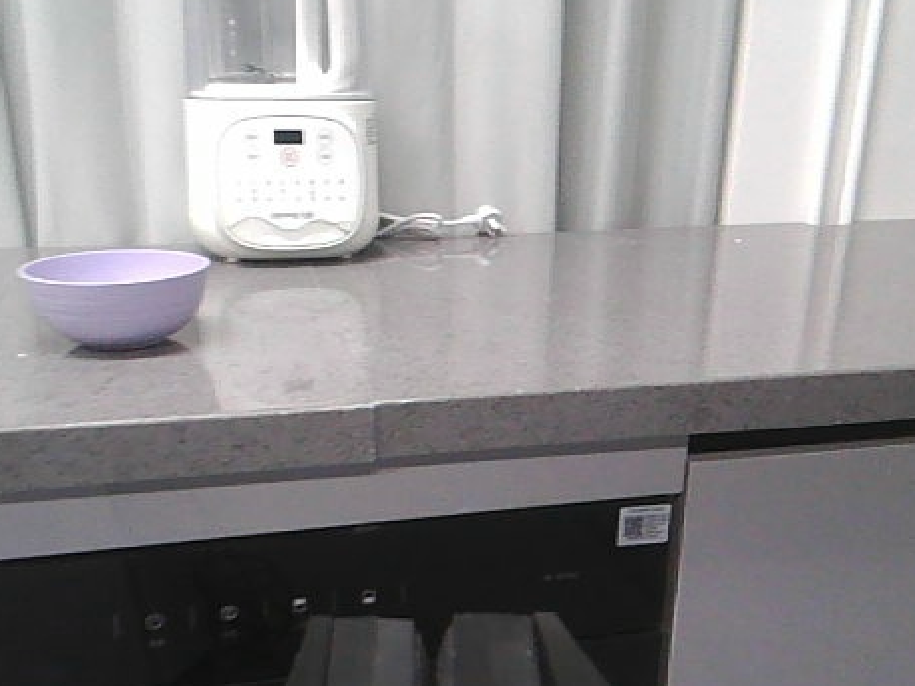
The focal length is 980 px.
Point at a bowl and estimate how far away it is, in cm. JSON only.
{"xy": [120, 299], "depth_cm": 69.0}
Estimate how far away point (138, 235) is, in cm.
119.3
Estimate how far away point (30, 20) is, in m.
1.082
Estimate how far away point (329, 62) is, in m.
1.043
